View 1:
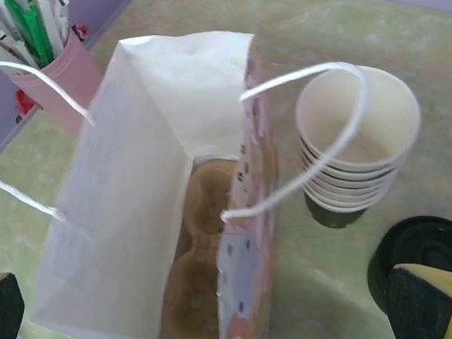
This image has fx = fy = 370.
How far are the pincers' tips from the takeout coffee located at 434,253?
300 millimeters
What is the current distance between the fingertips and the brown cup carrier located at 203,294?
363 millimeters
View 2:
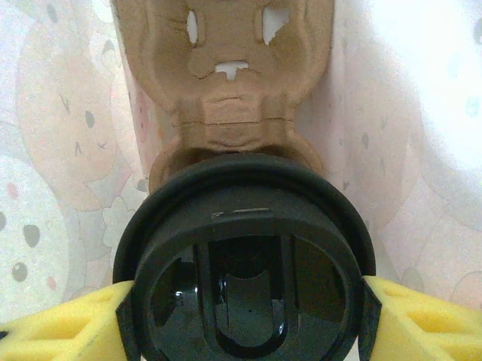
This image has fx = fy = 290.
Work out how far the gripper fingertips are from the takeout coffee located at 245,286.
14 millimeters
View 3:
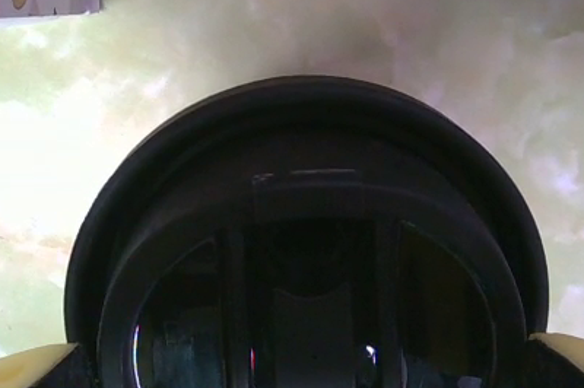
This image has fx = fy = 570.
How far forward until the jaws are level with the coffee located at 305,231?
8 millimeters
